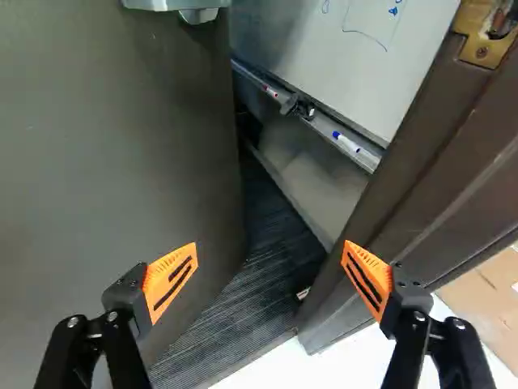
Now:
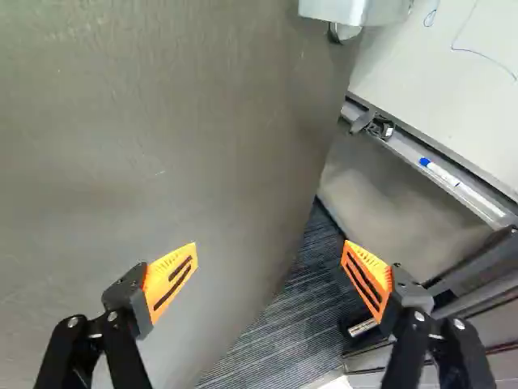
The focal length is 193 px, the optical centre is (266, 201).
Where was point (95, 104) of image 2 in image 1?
out of view
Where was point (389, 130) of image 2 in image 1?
[312, 110]
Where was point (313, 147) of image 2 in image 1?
[210, 120]
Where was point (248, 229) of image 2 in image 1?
[156, 193]
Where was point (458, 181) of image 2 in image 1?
[358, 147]
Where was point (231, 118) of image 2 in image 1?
[89, 88]
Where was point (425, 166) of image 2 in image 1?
[336, 138]
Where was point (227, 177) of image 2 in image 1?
[105, 139]
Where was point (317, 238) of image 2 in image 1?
[276, 220]
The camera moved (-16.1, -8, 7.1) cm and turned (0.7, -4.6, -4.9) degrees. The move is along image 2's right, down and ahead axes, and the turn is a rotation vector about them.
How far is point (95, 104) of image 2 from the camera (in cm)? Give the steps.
Match in image 1: out of view, so can't triangulate
Estimated depth ≈ 11.4 cm
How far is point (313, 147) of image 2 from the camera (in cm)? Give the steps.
Match in image 1: (210, 120)
Lens distortion: small
Without the rotation = (210, 120) rotated by (-0.7, 4.6, 4.9) degrees = (233, 120)
Shift in x = 233 - 313 = -80 px
Pixels from centre = 233 - 266 = -33 px
Depth = (focal length * move right - pixels from centre * move ahead) / shift = (193 * (-16.1) - (-33) * 7.1) / (-80) = (-3107.3 - (-234.3)) / (-80) = -2873 / (-80) = 35.9 cm
